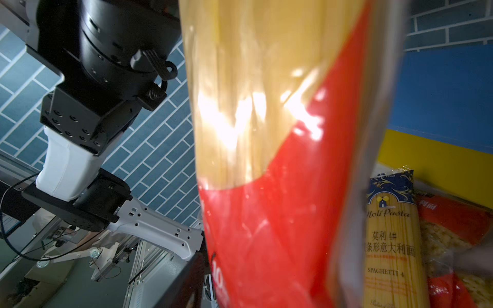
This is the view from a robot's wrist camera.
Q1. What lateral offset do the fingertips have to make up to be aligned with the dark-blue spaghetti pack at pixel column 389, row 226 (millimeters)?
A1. 228 mm to the right

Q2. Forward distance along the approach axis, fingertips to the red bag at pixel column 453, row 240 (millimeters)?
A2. 110 mm

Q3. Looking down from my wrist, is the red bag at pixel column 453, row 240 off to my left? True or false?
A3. false

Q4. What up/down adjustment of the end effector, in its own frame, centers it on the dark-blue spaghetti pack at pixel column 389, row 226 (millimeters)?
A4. 129 mm down

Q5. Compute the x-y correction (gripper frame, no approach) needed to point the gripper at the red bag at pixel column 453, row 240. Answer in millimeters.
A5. 295 mm to the right, 120 mm down

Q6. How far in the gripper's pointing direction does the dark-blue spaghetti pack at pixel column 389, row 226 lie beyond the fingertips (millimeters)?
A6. 143 mm

